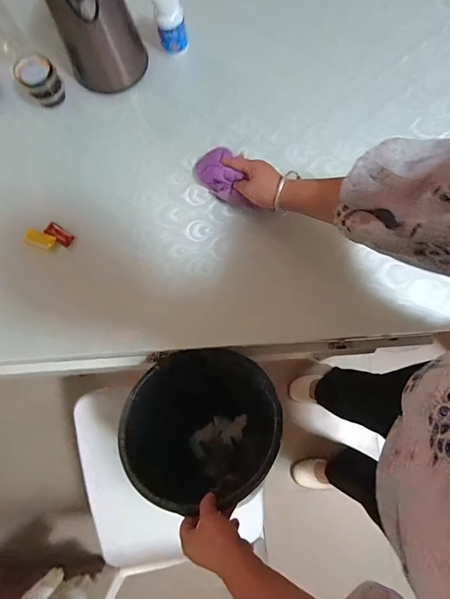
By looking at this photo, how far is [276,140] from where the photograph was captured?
2.133ft

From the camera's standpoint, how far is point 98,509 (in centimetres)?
84.0

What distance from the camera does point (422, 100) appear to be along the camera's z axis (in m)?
0.663

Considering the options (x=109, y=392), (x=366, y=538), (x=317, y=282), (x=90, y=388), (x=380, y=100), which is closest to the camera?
(x=317, y=282)

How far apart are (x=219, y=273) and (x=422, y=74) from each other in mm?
545

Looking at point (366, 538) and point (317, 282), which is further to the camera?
point (366, 538)

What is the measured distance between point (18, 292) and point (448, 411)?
634 millimetres

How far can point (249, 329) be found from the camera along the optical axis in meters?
0.607

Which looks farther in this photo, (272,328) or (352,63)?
(352,63)

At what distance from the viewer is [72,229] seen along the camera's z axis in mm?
642

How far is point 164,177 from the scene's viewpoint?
2.202 feet

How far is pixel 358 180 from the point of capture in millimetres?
425

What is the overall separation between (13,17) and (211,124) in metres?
0.407

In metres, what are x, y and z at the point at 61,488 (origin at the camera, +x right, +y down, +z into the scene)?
(-0.549, 0.639, 1.203)

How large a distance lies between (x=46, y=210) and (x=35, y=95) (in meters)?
0.218

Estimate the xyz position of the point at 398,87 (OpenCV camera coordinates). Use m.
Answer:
(0.327, -0.399, 0.675)

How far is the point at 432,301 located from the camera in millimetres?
563

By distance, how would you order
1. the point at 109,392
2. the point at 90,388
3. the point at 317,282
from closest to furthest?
the point at 317,282 → the point at 109,392 → the point at 90,388

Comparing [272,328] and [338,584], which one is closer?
[272,328]

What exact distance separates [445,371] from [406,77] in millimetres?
646

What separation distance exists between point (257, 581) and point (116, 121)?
2.534ft

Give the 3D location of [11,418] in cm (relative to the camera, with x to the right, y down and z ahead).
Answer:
(-70.5, 39.6, 119.8)

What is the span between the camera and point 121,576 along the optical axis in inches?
32.12
